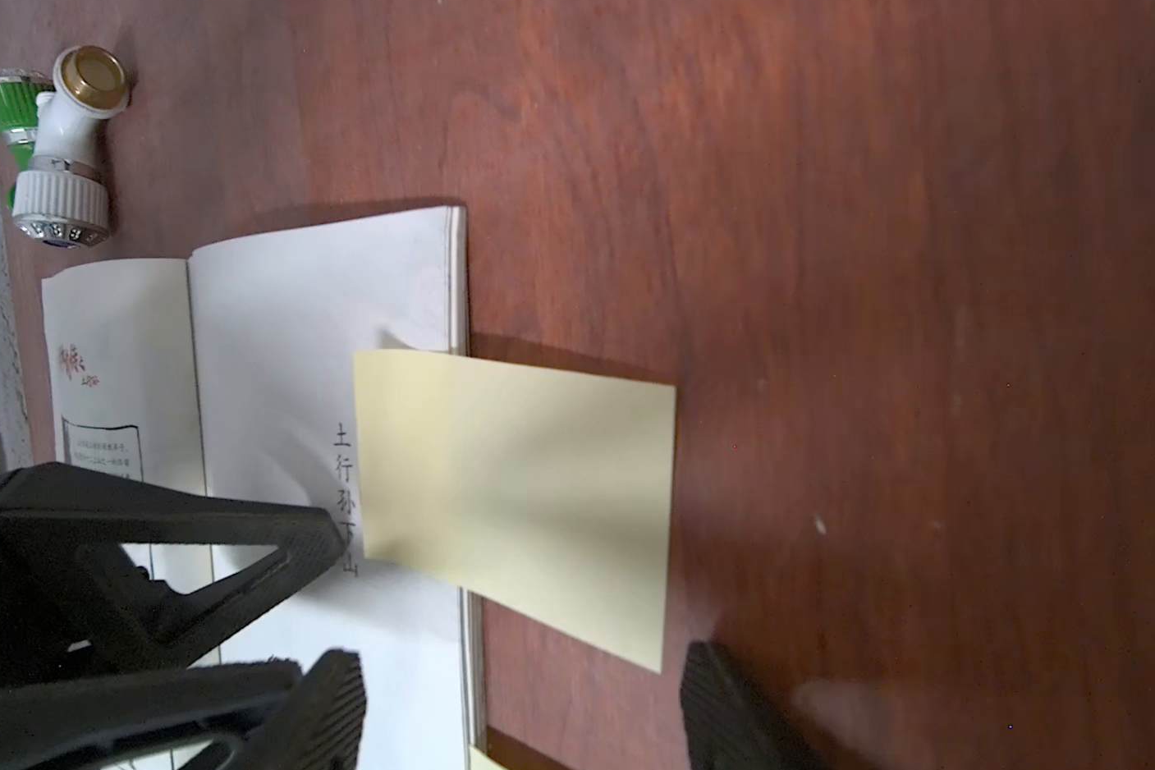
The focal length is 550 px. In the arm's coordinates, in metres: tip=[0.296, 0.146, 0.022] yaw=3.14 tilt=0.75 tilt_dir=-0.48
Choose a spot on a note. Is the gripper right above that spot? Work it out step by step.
Note: at (512, 462)
Going straight down, the gripper lands at: (596, 629)
Gap right in the image ≈ -0.022 m
Gap up in the image ≈ 0.028 m
Image right, in the arm's axes = (cos(yaw), sin(yaw)) = (cos(3.14), sin(3.14)) = (-1.000, 0.002)
Image up, in the arm's axes = (-sin(yaw), cos(yaw)) = (-0.002, -1.000)
Move = gap right · image right + gap up · image up = -0.022 · (-1.000, 0.002) + 0.028 · (-0.002, -1.000) = (0.022, -0.028) m
Target = tip + move = (0.296, 0.146) + (0.022, -0.028) = (0.318, 0.118) m
Length of the move = √(0.022² + (-0.028)²) = 0.036 m
Lined up (within 0.02 m)? 0.036 ≥ 0.02, so no
